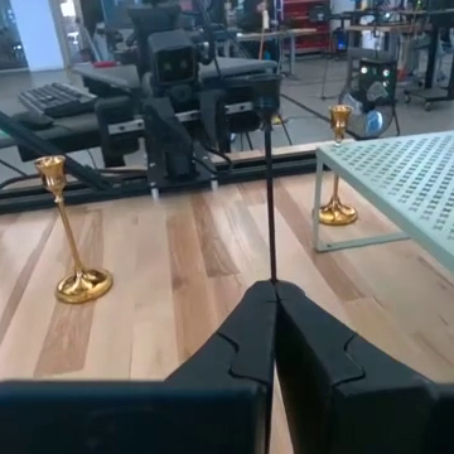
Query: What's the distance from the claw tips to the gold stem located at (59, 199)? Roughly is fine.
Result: 15 in
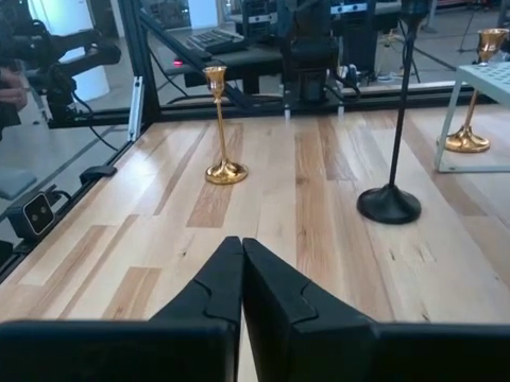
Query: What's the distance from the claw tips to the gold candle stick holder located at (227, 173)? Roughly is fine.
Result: 16 in
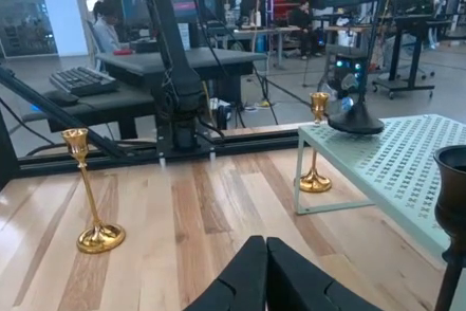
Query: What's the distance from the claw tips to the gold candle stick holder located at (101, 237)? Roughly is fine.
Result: 16 in
